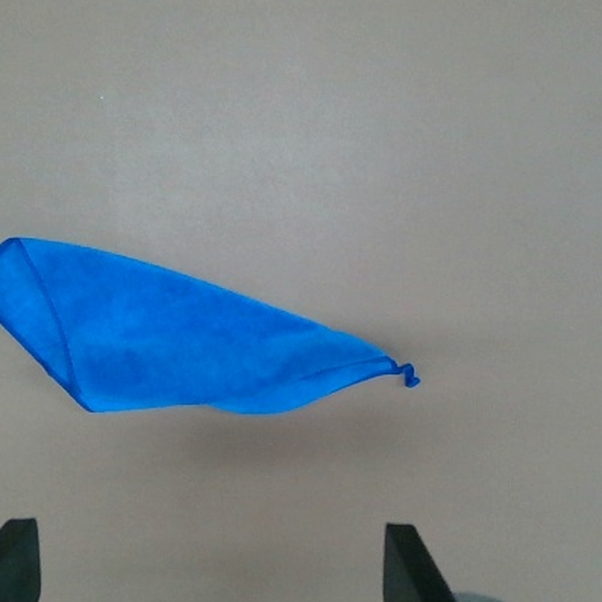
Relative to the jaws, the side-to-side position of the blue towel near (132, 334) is four inches left.
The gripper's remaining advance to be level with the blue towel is fifteen inches.
